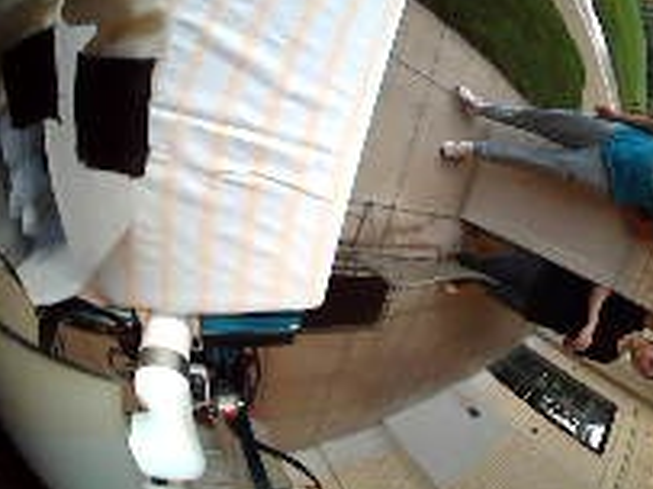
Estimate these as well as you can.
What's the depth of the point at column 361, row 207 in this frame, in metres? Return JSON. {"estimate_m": 1.31}
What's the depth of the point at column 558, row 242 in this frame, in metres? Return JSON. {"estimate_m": 0.98}
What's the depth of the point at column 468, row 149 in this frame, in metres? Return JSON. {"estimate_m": 1.23}
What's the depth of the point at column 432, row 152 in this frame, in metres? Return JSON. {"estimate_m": 1.30}
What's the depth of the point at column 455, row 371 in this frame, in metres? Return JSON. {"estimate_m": 2.91}
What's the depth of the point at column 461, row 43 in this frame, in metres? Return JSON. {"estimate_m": 1.00}
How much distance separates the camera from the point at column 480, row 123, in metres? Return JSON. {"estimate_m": 1.32}
